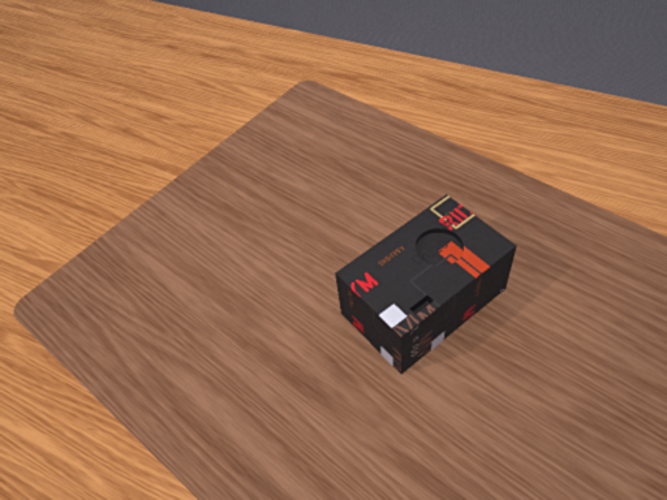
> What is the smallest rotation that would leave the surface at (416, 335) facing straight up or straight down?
90 degrees
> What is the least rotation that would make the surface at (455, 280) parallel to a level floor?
0 degrees
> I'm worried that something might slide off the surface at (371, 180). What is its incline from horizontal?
0 degrees
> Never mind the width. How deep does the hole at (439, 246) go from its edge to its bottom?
0.6 cm
